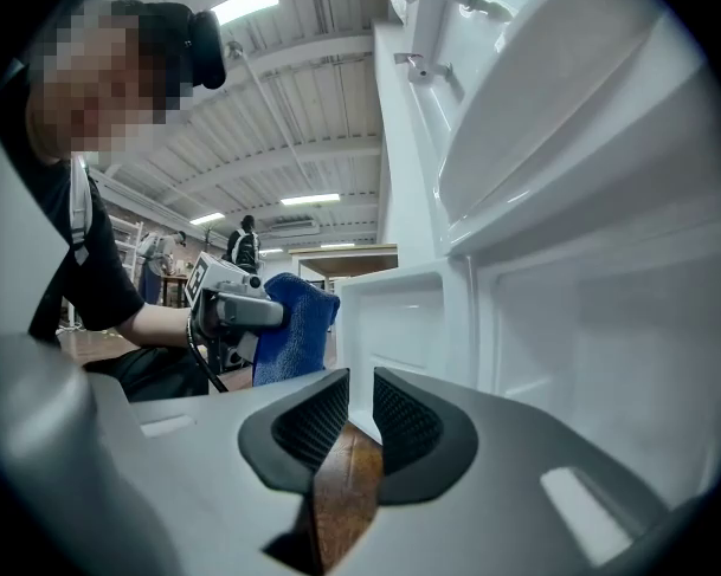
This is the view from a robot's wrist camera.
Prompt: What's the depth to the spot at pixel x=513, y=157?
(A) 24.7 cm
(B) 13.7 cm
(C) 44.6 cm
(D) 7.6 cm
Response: D

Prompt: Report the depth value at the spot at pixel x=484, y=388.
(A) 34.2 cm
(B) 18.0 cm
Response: B

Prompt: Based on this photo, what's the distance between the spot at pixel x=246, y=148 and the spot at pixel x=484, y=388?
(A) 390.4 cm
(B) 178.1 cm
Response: A

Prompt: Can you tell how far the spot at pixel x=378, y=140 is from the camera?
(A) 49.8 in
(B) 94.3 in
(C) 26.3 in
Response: B

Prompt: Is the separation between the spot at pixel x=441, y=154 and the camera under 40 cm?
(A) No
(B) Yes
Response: B

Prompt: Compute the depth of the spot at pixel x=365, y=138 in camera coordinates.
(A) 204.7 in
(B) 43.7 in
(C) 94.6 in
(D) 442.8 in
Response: C

